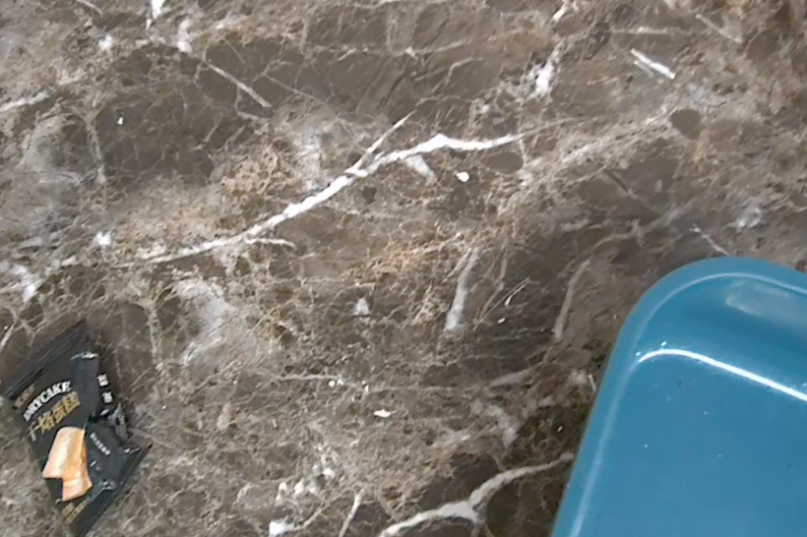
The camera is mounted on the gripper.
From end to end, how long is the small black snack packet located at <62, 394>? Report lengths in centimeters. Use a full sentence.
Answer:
In real life, the small black snack packet located at <62, 394> is about 7.7 centimetres long.
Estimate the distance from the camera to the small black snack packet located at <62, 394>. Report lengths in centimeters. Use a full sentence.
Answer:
The small black snack packet located at <62, 394> appears at a camera distance of 30.2 centimetres.
